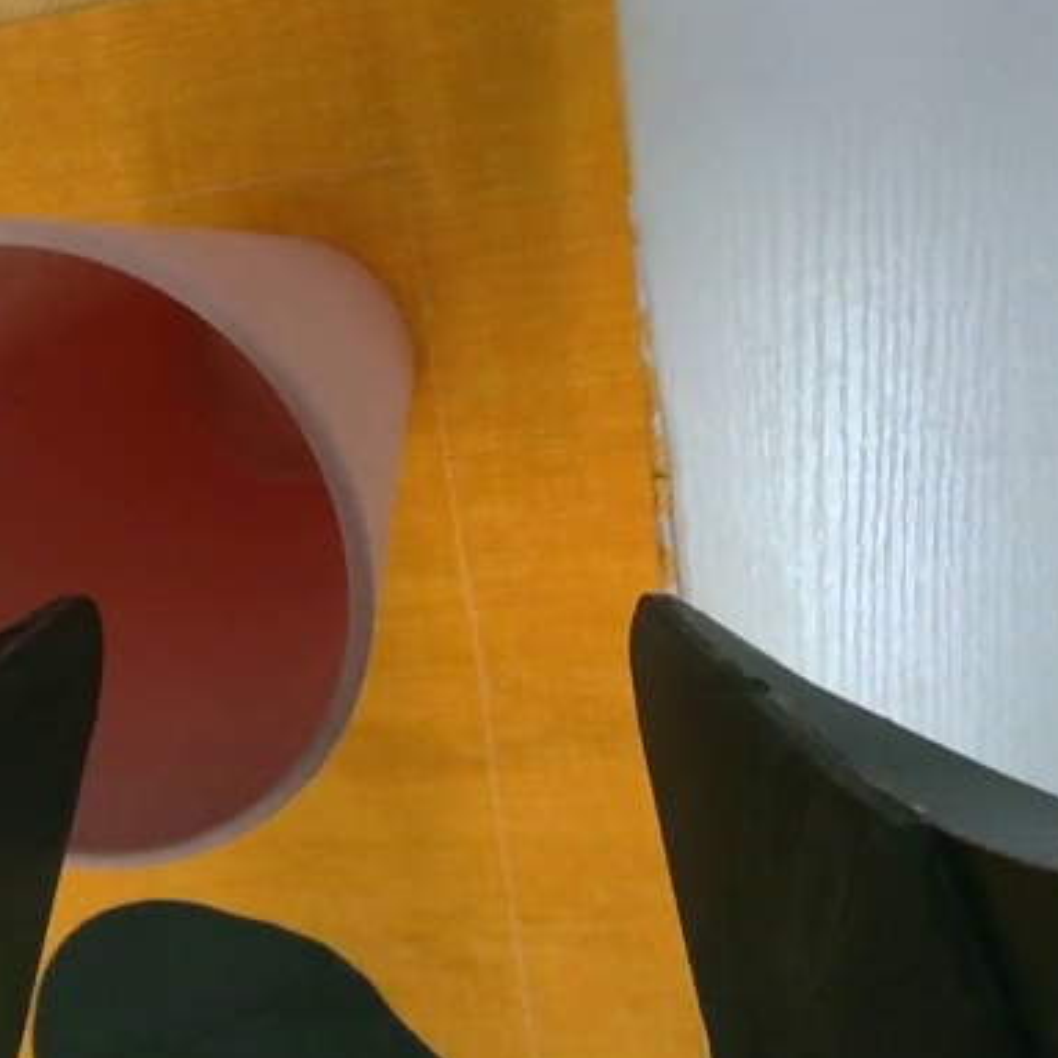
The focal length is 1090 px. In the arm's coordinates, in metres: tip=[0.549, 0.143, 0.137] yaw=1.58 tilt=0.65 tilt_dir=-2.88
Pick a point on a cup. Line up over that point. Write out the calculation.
Cup: at (6, 415)
Spot straight below the gripper: (453, 442)
Offset right in the image: about -0.072 m
Offset up in the image: about 0.017 m
Image right, in the arm's axes = (cos(yaw), sin(yaw)) = (cos(1.58), sin(1.58)) = (-0.009, 1.000)
Image up, in the arm's axes = (-sin(yaw), cos(yaw)) = (-1.000, -0.009)
Move = offset right * image right + offset up * image up = -0.072 * (-0.009, 1.000) + 0.017 * (-1.000, -0.009) = (-0.016, -0.072) m
Goal = tip + move = (0.549, 0.143) + (-0.016, -0.072) = (0.533, 0.071) m
Distance to move = sqrt((-0.016)^2 + (-0.072)^2) = 0.074 m
Lined up to begin with (within 0.02 m)? 0.074 >= 0.02, so no
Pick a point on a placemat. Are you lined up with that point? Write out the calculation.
Placemat: at (374, 70)
Spot straight below the gripper: (453, 442)
Offset right in the image: about -0.018 m
Offset up in the image: about 0.081 m
Image right, in the arm's axes = (cos(yaw), sin(yaw)) = (cos(1.58), sin(1.58)) = (-0.009, 1.000)
Image up, in the arm's axes = (-sin(yaw), cos(yaw)) = (-1.000, -0.009)
Move = offset right * image right + offset up * image up = -0.018 * (-0.009, 1.000) + 0.081 * (-1.000, -0.009) = (-0.081, -0.019) m
Goal = tip + move = (0.549, 0.143) + (-0.081, -0.019) = (0.468, 0.124) m
Distance to move = sqrt((-0.081)^2 + (-0.019)^2) = 0.083 m
Lined up (within 0.02 m)? 0.083 >= 0.02, so no
